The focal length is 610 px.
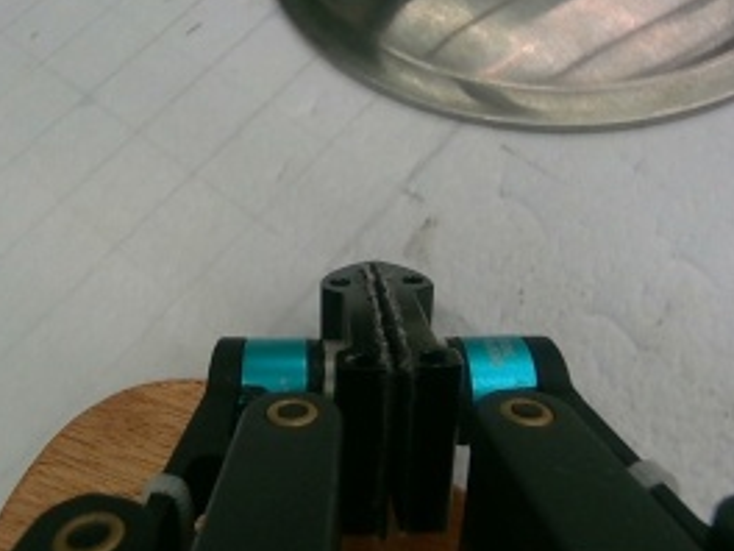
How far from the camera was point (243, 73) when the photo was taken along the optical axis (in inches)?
5.71

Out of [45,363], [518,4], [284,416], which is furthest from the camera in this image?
[518,4]

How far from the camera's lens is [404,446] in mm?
73

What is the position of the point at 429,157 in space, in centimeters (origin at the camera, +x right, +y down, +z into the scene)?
(1.3, -2.5, 13.2)

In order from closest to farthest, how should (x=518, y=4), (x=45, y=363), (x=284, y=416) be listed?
(x=284, y=416) < (x=45, y=363) < (x=518, y=4)

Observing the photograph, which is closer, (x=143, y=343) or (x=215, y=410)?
(x=215, y=410)

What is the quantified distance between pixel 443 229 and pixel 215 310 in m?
0.048

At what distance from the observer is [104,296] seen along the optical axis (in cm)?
11.9

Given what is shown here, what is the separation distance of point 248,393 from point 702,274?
89 millimetres

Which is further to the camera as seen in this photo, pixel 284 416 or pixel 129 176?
pixel 129 176

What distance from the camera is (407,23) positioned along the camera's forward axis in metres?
0.144

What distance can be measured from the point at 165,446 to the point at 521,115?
3.82 inches

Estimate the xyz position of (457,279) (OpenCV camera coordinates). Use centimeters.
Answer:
(1.7, 0.1, 11.8)

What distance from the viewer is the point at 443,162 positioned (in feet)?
0.429

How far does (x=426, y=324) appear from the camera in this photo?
0.261 feet

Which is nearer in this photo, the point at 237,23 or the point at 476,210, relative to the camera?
the point at 476,210

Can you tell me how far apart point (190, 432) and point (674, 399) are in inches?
3.23

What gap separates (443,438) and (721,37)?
11.5 centimetres

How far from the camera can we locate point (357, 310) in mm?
84

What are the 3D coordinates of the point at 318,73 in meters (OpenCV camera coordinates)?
(-0.012, -0.048, 0.144)

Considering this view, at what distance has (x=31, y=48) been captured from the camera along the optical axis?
15.2 cm

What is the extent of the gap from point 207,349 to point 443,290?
0.046 meters

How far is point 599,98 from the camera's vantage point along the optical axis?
133 mm
